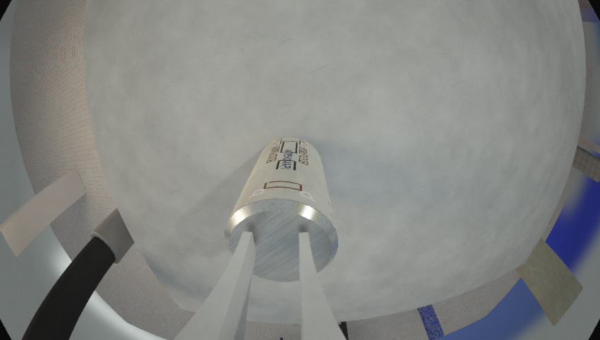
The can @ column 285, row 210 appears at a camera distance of 9.7 cm.
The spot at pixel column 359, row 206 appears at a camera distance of 24.2 cm.
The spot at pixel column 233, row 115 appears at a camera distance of 19.8 cm.
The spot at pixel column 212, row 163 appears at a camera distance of 22.0 cm.
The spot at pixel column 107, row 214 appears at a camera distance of 134.4 cm.
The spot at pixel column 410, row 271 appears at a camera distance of 30.2 cm.
